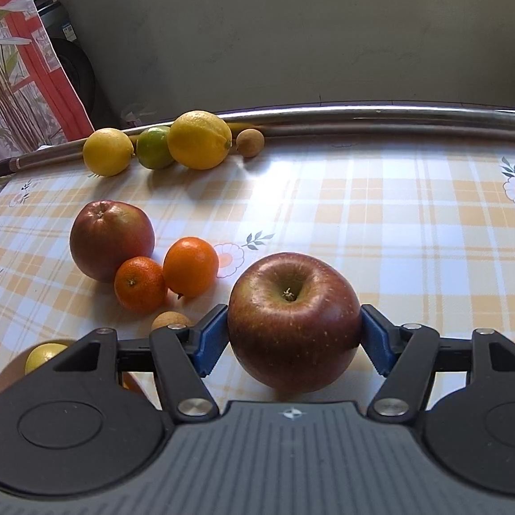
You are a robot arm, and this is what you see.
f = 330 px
Judging from the image, how far is the big red apple at (293, 309) from the checked tablecloth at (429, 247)?
A: 3.1 inches
B: 5.1 inches
C: 8.4 inches
D: 1.8 inches
B
Quick check: the big red apple wider than 4 inches?
A: Yes
B: No
B
Quick one: depth of the checked tablecloth?
A: 8.1 inches
B: 42.0 inches
C: 24.3 inches
D: 14.0 inches
A
